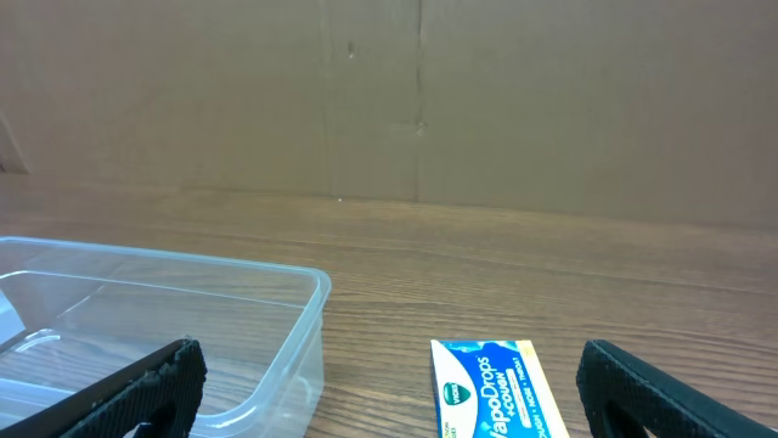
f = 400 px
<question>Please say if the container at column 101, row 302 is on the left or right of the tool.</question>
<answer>left</answer>
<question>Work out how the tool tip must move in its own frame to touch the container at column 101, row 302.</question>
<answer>left 26.2 cm, down 14.8 cm, forward 22.0 cm</answer>
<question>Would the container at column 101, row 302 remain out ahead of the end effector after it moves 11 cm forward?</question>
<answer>yes</answer>
